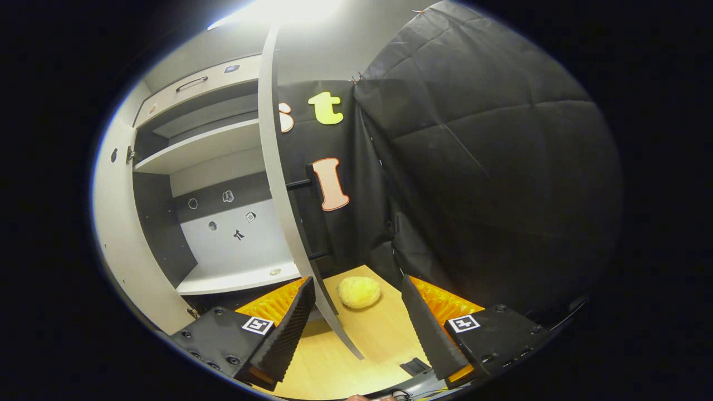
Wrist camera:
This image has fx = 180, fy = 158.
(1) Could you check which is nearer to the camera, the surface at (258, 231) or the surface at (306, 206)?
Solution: Going with the surface at (258, 231).
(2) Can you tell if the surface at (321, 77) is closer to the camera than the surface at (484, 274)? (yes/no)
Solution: no
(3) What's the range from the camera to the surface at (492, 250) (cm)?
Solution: 47.3 cm, roughly.
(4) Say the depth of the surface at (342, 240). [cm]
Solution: Close to 97.7 cm.
